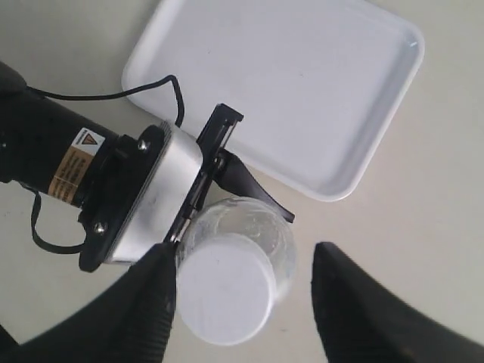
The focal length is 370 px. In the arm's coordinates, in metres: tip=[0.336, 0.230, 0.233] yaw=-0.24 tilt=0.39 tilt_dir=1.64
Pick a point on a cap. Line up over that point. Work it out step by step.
Cap: at (224, 287)
Spot straight below the gripper: (251, 255)
Offset right in the picture ≈ -0.010 m
Offset up in the picture ≈ -0.013 m
Picture right, in the arm's axes = (cos(yaw), sin(yaw)) = (cos(-0.24), sin(-0.24)) = (0.971, -0.238)
Picture up, in the arm's axes = (-sin(yaw), cos(yaw)) = (0.238, 0.971)
Move = offset right · picture right + offset up · picture up = -0.010 · (0.971, -0.238) + (-0.013) · (0.238, 0.971) = (-0.013, -0.010) m
New position = tip + move = (0.336, 0.230) + (-0.013, -0.010) = (0.323, 0.220) m
Distance to move = √((-0.013)² + (-0.010)²) = 0.016 m
Lined up to begin with (within 0.02 m)? 0.016 < 0.02, so yes
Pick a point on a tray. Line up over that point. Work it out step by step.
Tray: at (280, 84)
Spot straight below the gripper: (251, 255)
Offset right in the picture ≈ 0.009 m
Offset up in the picture ≈ 0.123 m
Picture right, in the arm's axes = (cos(yaw), sin(yaw)) = (cos(-0.24), sin(-0.24)) = (0.971, -0.238)
Picture up, in the arm's axes = (-sin(yaw), cos(yaw)) = (0.238, 0.971)
Move = offset right · picture right + offset up · picture up = 0.009 · (0.971, -0.238) + 0.123 · (0.238, 0.971) = (0.038, 0.117) m
New position = tip + move = (0.336, 0.230) + (0.038, 0.117) = (0.374, 0.347) m
Distance to move = √(0.038² + 0.117²) = 0.123 m
Lined up to begin with (within 0.02 m)? 0.123 ≥ 0.02, so no
